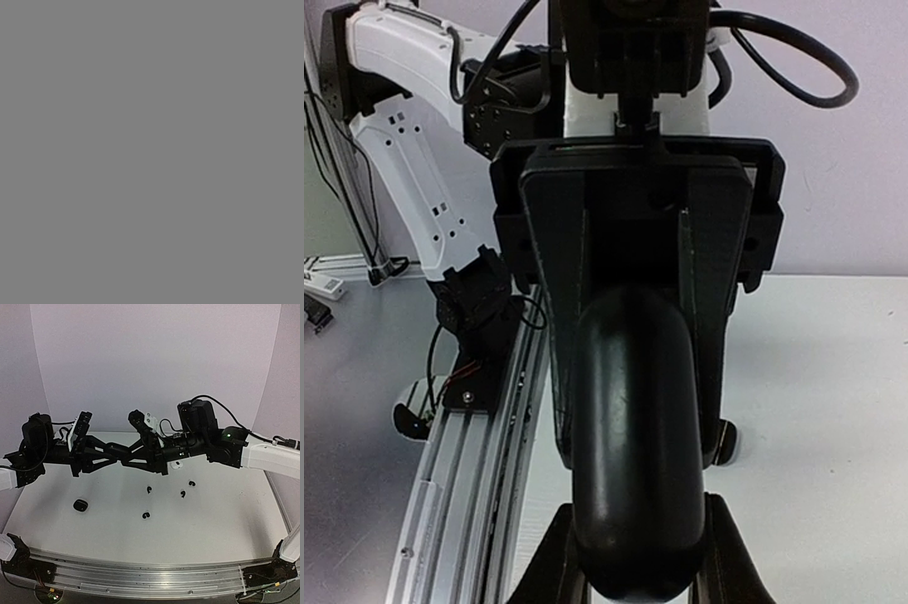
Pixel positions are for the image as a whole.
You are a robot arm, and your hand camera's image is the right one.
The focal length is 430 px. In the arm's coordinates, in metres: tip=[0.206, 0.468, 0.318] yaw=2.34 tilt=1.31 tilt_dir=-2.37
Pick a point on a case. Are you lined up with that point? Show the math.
Case: pixel (629, 417)
Where the gripper would land if lowered straight down: (628, 523)
Error right in the image ≈ 0.002 m
Error up in the image ≈ 0.008 m
Image right, in the arm's axes = (cos(yaw), sin(yaw)) = (cos(2.34), sin(2.34)) = (-0.696, 0.718)
Image up, in the arm's axes = (-sin(yaw), cos(yaw)) = (-0.718, -0.696)
Move = error right · image right + error up · image up = 0.002 · (-0.696, 0.718) + 0.008 · (-0.718, -0.696) = (-0.007, -0.004) m
Target = tip + move = (0.206, 0.468) + (-0.007, -0.004) = (0.199, 0.464) m
Length of the move = √((-0.007)² + (-0.004)²) = 0.008 m
Lined up (within 0.02 m)? 0.008 < 0.02, so yes
